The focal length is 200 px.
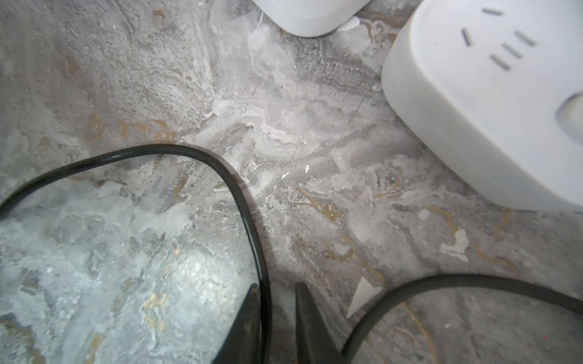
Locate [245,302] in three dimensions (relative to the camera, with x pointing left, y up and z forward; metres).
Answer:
(0.013, -0.044, 0.078)

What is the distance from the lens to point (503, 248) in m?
0.09

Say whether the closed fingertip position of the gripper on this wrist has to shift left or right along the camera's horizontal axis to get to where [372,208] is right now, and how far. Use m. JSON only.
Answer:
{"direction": "right", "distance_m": 0.045}

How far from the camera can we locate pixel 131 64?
0.403ft

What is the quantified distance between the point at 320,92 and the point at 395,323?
0.11 meters

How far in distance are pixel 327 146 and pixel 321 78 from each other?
0.04 m

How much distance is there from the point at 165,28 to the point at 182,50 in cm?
1.9

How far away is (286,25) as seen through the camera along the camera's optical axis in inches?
4.30

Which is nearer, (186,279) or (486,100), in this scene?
(486,100)

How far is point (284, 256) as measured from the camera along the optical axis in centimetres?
10.1

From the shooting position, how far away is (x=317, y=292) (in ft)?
0.32

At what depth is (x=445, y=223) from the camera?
0.10 meters

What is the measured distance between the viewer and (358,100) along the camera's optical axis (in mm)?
107

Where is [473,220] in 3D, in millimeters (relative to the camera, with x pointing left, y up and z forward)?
(-91, -18, 95)

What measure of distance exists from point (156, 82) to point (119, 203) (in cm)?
6.8

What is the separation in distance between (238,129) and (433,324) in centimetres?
12.8

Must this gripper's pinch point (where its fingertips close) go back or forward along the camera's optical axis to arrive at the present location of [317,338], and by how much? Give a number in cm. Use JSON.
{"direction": "back", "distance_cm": 3.2}

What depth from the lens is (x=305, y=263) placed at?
99 millimetres

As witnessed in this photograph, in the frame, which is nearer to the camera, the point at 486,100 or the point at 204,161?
the point at 486,100

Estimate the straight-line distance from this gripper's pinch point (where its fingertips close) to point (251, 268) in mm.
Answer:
18

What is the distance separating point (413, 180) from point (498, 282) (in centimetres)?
5.2

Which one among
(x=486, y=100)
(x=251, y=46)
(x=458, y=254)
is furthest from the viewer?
(x=251, y=46)

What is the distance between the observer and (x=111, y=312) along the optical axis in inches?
4.15

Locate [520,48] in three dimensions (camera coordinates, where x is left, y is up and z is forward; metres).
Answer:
(-0.087, 0.044, 0.074)

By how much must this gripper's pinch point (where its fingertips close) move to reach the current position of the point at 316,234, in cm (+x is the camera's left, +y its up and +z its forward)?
(-1.8, 2.5, 0.6)

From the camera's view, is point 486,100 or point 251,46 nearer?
point 486,100

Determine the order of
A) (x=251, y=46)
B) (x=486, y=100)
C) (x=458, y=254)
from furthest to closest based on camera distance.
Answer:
1. (x=251, y=46)
2. (x=458, y=254)
3. (x=486, y=100)
